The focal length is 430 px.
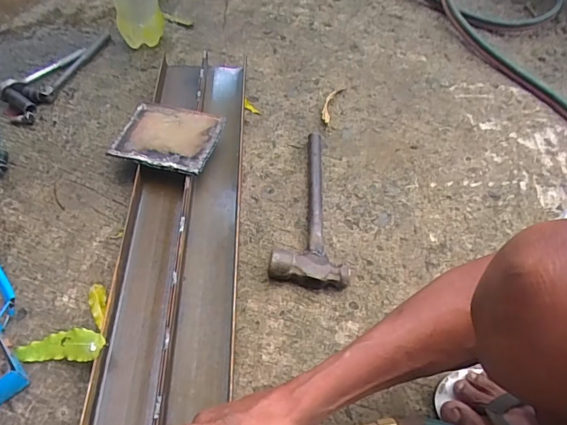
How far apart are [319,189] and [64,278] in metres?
0.365

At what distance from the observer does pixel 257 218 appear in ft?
2.017

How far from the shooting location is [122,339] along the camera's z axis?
1.648ft

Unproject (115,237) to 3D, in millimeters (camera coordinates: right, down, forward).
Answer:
(-234, 35, 586)

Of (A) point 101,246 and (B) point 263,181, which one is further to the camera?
(B) point 263,181

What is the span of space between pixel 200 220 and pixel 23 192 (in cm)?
27.2

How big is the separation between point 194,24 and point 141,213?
0.465m

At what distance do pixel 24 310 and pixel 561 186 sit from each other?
0.809 m

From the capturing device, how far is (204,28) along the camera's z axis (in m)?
0.861

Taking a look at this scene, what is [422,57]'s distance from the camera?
0.832m

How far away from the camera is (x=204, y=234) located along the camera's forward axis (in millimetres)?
591

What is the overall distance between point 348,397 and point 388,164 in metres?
0.415

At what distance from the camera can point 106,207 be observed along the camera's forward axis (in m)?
0.612

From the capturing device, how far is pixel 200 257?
0.569 m

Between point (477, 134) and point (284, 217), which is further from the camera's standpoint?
point (477, 134)

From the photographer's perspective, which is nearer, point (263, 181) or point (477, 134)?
point (263, 181)

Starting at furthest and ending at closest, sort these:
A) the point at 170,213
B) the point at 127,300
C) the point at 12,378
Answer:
the point at 170,213 > the point at 127,300 > the point at 12,378

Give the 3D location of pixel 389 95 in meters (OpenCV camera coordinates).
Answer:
(0.185, -0.206, 0.773)

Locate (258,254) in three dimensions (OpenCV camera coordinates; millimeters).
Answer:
(-35, 57, 586)

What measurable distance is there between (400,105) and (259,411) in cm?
58.3

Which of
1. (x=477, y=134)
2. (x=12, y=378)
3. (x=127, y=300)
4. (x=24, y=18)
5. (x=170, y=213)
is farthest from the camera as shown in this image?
(x=24, y=18)

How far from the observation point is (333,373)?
0.366m

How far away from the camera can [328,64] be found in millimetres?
804
